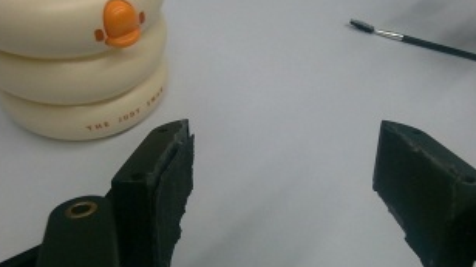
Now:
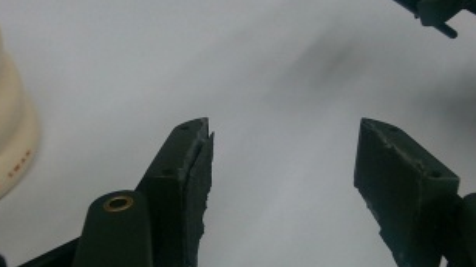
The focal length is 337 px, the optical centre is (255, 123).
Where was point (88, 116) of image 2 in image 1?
[203, 73]
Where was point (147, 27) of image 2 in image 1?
[252, 8]
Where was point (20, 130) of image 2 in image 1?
[159, 68]
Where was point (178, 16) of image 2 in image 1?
[279, 2]
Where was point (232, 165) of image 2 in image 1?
[327, 129]
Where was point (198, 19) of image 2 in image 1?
[297, 5]
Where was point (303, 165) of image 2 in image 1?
hidden
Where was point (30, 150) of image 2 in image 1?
[162, 87]
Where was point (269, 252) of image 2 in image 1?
[362, 208]
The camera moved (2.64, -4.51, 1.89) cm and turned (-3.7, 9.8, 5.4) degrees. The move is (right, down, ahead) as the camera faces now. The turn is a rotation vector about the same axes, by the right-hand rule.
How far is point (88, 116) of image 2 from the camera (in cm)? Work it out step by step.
In image 1: (203, 73)
Lens distortion: small
Without the rotation = (203, 73) rotated by (3.7, -9.8, -5.4) degrees = (135, 56)
Parallax in y = 56 − 116 = -60 px
Pixels from centre = 56 − 123 = -67 px
Depth = (focal length × move down − pixels from centre × move ahead) / parallax = (337 × (-4.51) − (-67) × 1.89) / (-60) = (-1519.87 − (-126.63)) / (-60) = -1393.24 / (-60) = 23.2 cm
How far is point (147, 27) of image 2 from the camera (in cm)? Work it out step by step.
In image 1: (252, 8)
Lens distortion: small
Without the rotation = (252, 8) rotated by (3.7, -9.8, -5.4) degrees = (180, -16)
Parallax in y = -16 − 27 = -43 px
Pixels from centre = -16 − 123 = -139 px
Depth = (focal length × move down − pixels from centre × move ahead) / parallax = (337 × (-4.51) − (-139) × 1.89) / (-43) = (-1519.87 − (-262.71)) / (-43) = -1257.16 / (-43) = 29.2 cm
